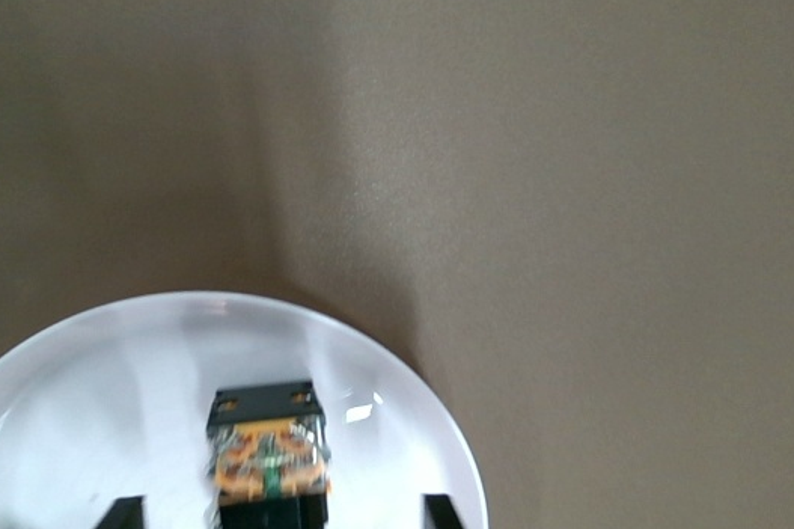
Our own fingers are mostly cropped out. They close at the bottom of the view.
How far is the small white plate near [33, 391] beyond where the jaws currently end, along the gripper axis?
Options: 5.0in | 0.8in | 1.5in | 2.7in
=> 0.8in
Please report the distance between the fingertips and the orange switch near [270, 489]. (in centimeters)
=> 0.8cm
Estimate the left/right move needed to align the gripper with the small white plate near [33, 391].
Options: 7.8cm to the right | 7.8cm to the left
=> 7.8cm to the left
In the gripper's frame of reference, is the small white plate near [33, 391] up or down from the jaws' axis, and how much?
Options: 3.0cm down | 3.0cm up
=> 3.0cm up
